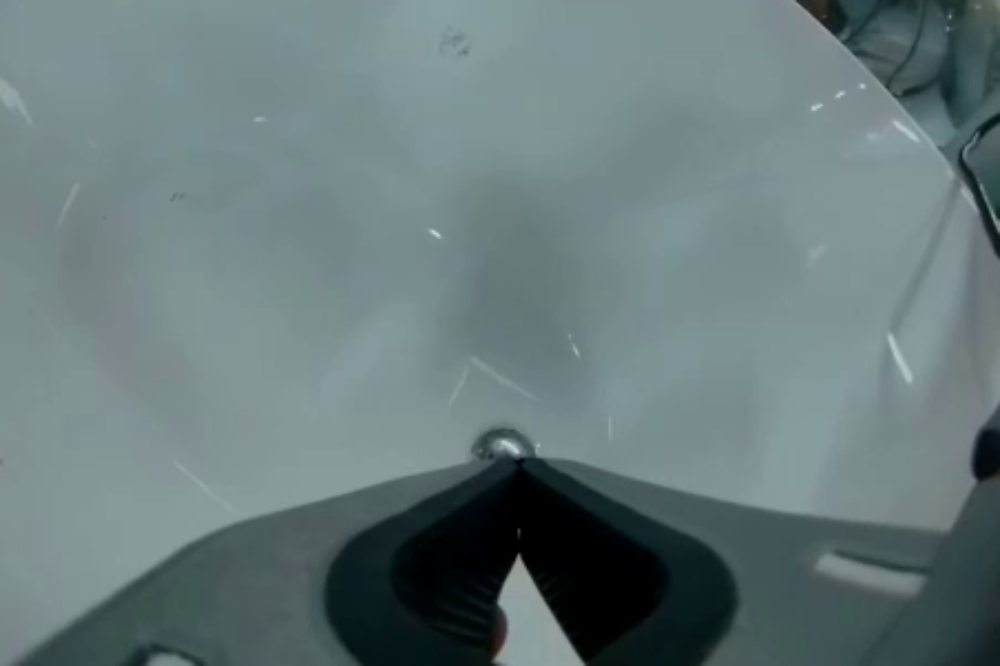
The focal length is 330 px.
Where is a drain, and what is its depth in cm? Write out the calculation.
Position in the image: (501, 443)
Endpoints: (474, 442), (529, 442)
Apparent size = 529 - 474 = 55 px
Real size: about 5.8 cm
Distance from the camera = focal length * real size / apparent size = 330 * 5.8 / 55 = 34.8 cm
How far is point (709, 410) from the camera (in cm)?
32.1
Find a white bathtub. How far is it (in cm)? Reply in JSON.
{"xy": [248, 160], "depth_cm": 35.7}
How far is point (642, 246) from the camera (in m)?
0.34
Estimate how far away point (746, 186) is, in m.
0.30
